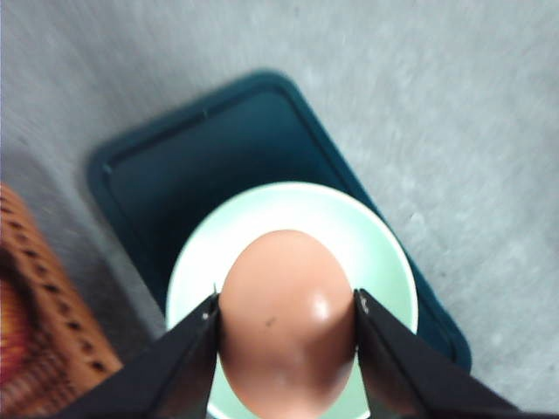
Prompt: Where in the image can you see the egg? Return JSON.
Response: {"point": [287, 320]}

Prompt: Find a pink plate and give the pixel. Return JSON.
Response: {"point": null}

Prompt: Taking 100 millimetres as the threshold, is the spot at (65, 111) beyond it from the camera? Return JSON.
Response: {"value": true}

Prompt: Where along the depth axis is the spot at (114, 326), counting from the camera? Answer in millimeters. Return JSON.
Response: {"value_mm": 254}

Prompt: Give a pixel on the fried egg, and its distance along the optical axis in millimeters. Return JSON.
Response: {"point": null, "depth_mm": null}

